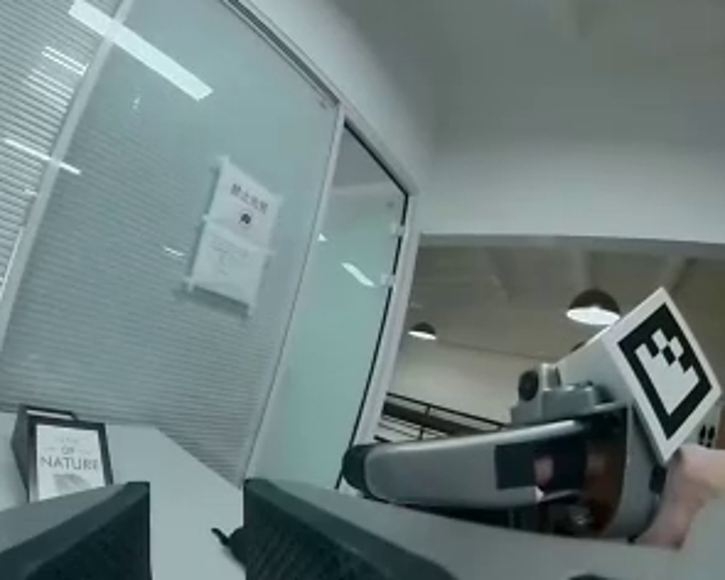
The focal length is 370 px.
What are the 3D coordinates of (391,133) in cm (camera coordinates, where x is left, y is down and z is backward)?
(-22.9, -98.7, -242.5)

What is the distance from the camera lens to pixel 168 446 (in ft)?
2.96

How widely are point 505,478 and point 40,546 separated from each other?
0.17 metres

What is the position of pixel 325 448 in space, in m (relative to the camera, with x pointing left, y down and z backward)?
(0.171, 0.930, -2.131)

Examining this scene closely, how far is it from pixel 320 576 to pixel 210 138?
1.35 metres

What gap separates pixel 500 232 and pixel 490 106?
110.2 centimetres

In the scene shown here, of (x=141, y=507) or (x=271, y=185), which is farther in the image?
(x=271, y=185)

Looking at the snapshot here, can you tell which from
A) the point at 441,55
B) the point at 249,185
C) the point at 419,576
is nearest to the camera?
the point at 419,576

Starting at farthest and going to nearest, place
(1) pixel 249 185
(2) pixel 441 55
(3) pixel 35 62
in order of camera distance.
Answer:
(2) pixel 441 55
(1) pixel 249 185
(3) pixel 35 62

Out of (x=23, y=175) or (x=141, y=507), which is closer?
(x=141, y=507)

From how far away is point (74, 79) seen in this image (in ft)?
2.41

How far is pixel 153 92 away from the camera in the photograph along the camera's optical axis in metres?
0.97

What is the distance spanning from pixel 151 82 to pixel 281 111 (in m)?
0.63

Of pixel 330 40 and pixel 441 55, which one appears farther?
pixel 441 55

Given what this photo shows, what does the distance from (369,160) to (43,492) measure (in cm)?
230.1

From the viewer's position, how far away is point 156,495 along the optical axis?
0.60 meters

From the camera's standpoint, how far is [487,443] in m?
0.17

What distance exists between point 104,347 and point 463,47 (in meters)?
2.96

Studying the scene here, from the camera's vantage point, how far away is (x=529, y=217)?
2.55 metres

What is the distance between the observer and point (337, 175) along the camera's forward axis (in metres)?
2.01

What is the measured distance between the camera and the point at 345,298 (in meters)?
2.15

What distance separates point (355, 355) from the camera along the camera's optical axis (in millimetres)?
2299

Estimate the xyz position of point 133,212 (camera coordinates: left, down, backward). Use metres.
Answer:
(0.650, -0.245, -0.938)
